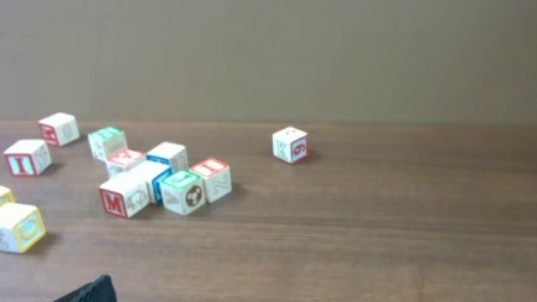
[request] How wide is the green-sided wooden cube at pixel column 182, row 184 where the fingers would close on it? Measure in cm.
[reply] roughly 3.8 cm
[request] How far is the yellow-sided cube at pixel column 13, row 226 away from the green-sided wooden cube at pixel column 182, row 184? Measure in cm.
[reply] roughly 13.7 cm
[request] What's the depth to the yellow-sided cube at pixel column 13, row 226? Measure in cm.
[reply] roughly 37.4 cm
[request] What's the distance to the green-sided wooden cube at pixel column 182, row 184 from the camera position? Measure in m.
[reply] roughly 0.429 m
